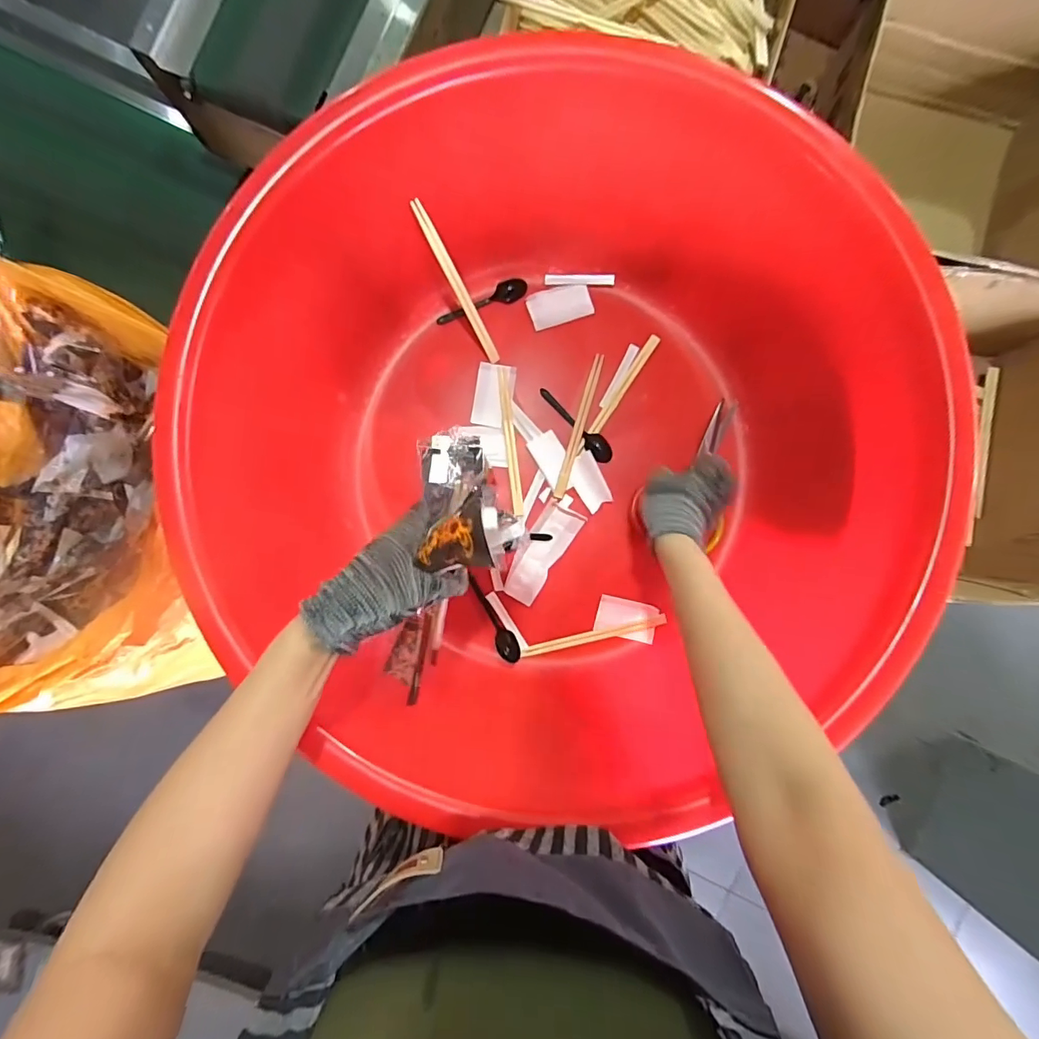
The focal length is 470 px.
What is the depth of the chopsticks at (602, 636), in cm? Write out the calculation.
Edges: (520, 656), (666, 620)
Real size: about 19.2 cm
Apparent size = sqrt((666 - 520)^2 + (656 - 620)^2) = 150 px
Depth = focal length * real size / apparent size = 470 * 19.2 / 150 = 60.2 cm
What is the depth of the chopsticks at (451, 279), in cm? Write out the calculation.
Edges: (412, 199), (497, 363)
Real size: about 21.4 cm
Apparent size = sqrt((497 - 412)^2 + (363 - 199)^2) = 185 px
Depth = focal length * real size / apparent size = 470 * 21.4 / 185 = 54.4 cm
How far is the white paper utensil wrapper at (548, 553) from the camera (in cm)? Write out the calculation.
Edges: (569, 509), (511, 598)
Real size: about 13.6 cm
Apparent size = sqrt((569 - 511)^2 + (598 - 509)^2) = 106 px
Depth = focal length * real size / apparent size = 470 * 13.6 / 106 = 60.3 cm
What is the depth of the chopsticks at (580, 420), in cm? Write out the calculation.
Edges: (602, 355), (557, 500)
Real size: about 19.6 cm
Apparent size = sqrt((602 - 557)^2 + (500 - 355)^2) = 152 px
Depth = focal length * real size / apparent size = 470 * 19.6 / 152 = 60.6 cm
